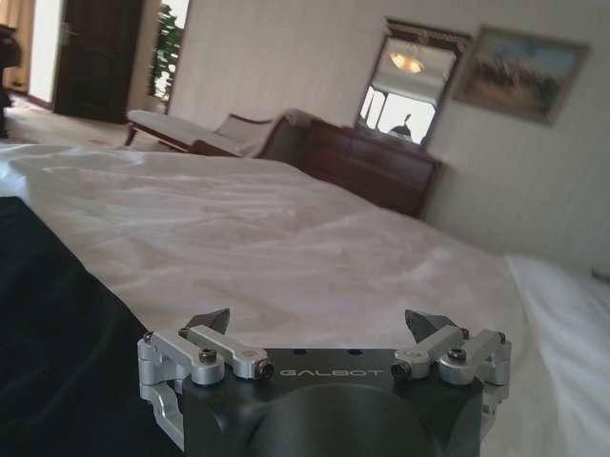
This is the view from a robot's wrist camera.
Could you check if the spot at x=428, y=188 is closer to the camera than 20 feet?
yes
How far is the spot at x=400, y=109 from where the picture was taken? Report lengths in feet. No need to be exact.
Somewhere near 11 feet.
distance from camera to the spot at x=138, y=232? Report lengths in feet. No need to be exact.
Depth: 2 feet.
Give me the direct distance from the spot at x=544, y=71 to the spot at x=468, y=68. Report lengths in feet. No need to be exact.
About 2 feet apart.
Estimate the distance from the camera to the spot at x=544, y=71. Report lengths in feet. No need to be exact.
10 feet from the camera.
